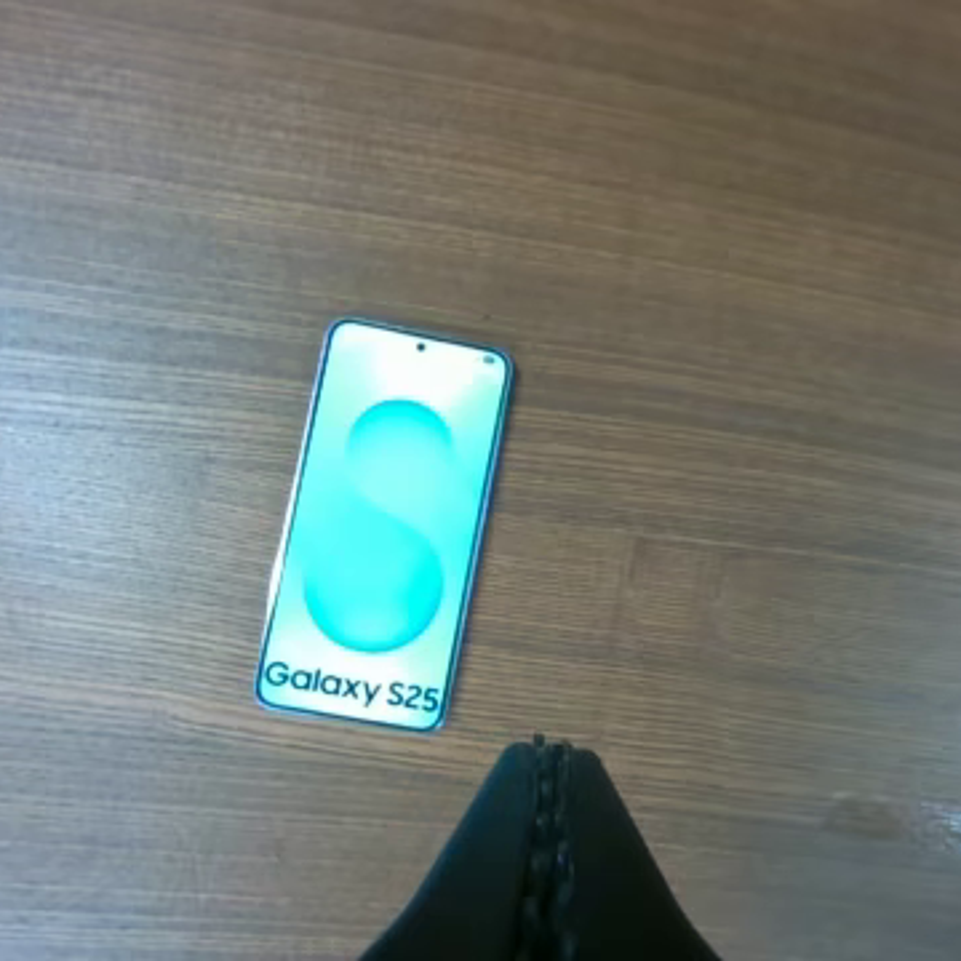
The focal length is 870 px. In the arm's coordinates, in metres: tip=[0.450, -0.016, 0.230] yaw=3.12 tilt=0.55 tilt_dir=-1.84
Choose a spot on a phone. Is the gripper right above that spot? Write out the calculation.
Phone: pixel (412, 388)
Going straight down, the gripper lands at: (462, 619)
Offset right in the image ≈ -0.021 m
Offset up in the image ≈ 0.087 m
Image right, in the arm's axes = (cos(yaw), sin(yaw)) = (cos(3.12), sin(3.12)) = (-1.000, 0.022)
Image up, in the arm's axes = (-sin(yaw), cos(yaw)) = (-0.022, -1.000)
Move = offset right · image right + offset up · image up = -0.021 · (-1.000, 0.022) + 0.087 · (-0.022, -1.000) = (0.019, -0.087) m
New position = tip + move = (0.450, -0.016) + (0.019, -0.087) = (0.469, -0.103) m
Length of the move = √(0.019² + (-0.087)²) = 0.089 m
Lined up (within 0.02 m)? 0.089 ≥ 0.02, so no
